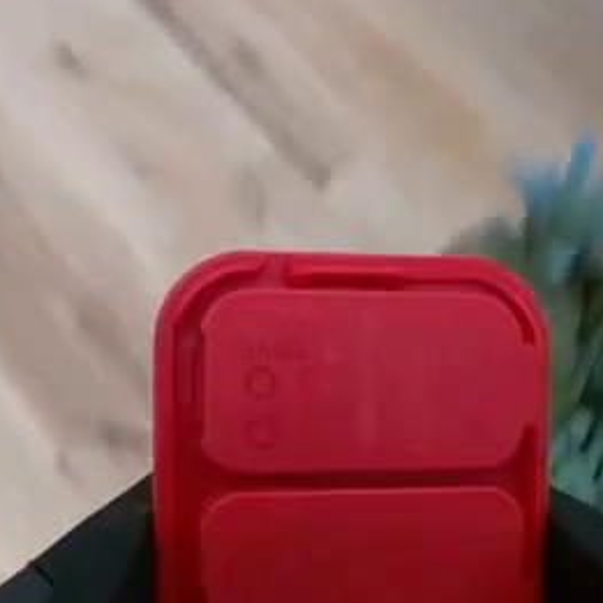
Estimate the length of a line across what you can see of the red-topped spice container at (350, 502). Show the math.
Physical span ≈ 4.6 cm
Opposite edges: (153, 519), (546, 519)
Span in the image = 546 - 153 = 393 px
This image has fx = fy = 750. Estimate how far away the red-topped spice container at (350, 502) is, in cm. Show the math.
Depth = focal length × physical span / span in the image = 750 × 4.6 / 393 = 8.8 cm
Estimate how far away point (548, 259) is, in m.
0.258
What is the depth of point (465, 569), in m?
0.086
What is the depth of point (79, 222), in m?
0.356
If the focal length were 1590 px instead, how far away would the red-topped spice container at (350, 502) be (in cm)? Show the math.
Depth = focal length × physical span / span in the image = 1590 × 4.6 / 393 = 18.6 cm
